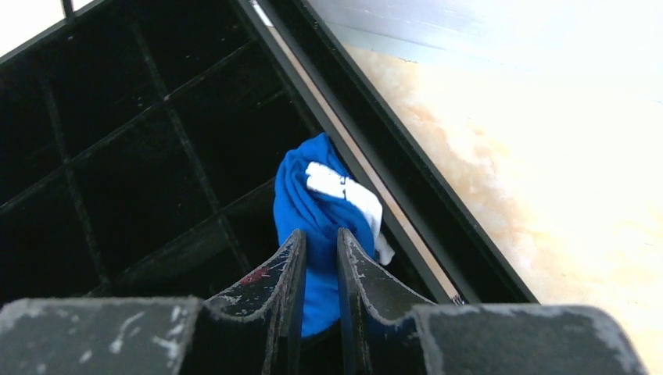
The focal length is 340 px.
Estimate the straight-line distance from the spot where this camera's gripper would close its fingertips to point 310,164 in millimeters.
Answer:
34

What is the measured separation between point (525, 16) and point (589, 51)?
52mm

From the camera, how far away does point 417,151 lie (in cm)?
14.6

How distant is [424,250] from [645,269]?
0.156 metres

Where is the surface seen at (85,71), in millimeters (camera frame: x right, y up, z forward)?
(-184, 88, 249)

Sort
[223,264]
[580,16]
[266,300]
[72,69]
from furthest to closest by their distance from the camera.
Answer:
[72,69] → [580,16] → [223,264] → [266,300]

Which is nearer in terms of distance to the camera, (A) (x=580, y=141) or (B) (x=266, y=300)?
(B) (x=266, y=300)

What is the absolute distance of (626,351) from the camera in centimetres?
3.2

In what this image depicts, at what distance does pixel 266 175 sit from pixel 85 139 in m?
0.131

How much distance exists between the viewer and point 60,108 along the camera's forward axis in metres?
0.236

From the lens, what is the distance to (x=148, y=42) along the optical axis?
0.788 ft

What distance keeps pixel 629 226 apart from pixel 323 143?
0.654ft

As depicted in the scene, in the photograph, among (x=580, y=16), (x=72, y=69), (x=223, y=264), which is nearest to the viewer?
(x=223, y=264)

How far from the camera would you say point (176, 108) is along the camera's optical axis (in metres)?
0.219

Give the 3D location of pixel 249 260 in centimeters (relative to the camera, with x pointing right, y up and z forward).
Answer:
(-4.5, -3.9, 18.5)

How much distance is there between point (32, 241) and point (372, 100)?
226mm

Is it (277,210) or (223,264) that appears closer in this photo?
(277,210)

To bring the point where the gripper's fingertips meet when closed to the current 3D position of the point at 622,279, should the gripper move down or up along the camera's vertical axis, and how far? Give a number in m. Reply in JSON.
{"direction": "down", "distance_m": 0.033}

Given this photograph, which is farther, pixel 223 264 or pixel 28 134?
pixel 28 134

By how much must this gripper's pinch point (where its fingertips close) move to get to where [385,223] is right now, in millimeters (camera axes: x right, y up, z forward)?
(29, 5, 8)

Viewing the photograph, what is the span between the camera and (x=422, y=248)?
0.497 ft

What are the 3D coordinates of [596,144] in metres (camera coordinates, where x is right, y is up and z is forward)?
(0.177, 0.031, 0.224)

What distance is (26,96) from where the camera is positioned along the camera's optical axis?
0.794 ft

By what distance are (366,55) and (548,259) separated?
0.641 feet

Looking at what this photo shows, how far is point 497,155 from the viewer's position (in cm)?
23.2

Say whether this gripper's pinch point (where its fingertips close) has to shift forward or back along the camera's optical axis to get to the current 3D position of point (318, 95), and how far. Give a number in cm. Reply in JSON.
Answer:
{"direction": "forward", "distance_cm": 3.0}

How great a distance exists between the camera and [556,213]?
21.6cm
